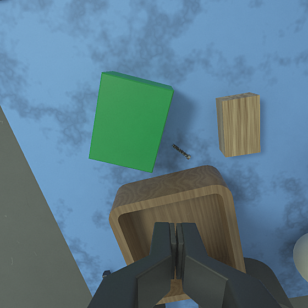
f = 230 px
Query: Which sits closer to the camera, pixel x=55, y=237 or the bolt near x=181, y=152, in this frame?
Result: Looks like the bolt near x=181, y=152.
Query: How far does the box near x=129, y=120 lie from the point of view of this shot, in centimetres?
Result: 15.4 cm or so.
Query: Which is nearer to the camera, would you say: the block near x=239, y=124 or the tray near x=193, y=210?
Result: I'd say the block.
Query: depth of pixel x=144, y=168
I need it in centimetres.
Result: It's about 16.6 cm away.
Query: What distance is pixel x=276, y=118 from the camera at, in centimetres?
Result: The depth is 19.1 cm.
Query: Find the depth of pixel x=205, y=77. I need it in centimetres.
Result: The camera is 18.1 cm from pixel x=205, y=77.
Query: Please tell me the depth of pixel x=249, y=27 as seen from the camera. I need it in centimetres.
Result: About 16.8 cm.
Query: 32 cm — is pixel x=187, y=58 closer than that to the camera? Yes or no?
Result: yes
